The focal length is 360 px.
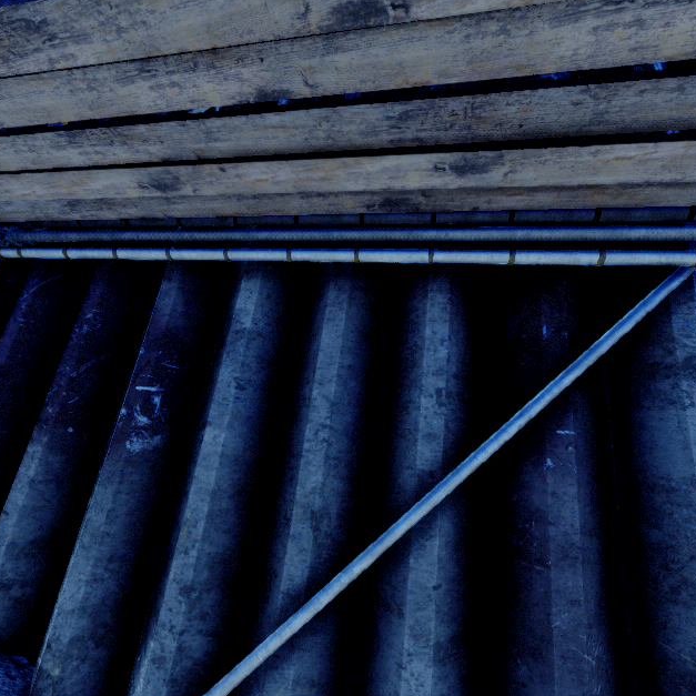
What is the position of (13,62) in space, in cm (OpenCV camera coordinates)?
(-112, -95, 119)

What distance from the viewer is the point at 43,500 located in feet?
5.91

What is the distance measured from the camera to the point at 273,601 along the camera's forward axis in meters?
1.44

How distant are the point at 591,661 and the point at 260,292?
6.62ft

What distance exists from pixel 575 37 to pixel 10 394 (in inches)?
118

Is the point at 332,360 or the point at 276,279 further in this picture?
the point at 276,279

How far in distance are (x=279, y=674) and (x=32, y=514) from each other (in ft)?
4.75

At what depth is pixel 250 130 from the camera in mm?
1326

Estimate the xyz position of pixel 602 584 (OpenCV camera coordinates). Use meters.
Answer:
(0.94, 0.88, 1.32)

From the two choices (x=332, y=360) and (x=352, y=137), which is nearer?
(x=352, y=137)

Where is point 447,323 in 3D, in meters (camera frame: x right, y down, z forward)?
(0.47, -0.11, 1.66)

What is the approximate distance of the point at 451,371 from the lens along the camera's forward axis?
161 cm

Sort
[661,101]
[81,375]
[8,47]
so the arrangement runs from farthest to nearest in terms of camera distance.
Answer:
[81,375], [8,47], [661,101]

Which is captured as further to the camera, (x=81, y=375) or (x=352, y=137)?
(x=81, y=375)

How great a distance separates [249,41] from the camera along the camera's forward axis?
3.42ft

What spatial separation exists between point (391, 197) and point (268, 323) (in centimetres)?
89

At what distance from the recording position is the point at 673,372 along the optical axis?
1437mm

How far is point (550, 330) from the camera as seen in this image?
1566 millimetres

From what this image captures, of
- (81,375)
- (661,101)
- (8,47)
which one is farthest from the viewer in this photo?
(81,375)

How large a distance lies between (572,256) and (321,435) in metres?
1.33

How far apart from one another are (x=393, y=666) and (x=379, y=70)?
2023 mm

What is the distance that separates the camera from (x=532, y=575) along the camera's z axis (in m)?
1.33

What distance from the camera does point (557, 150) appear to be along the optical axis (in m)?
1.21
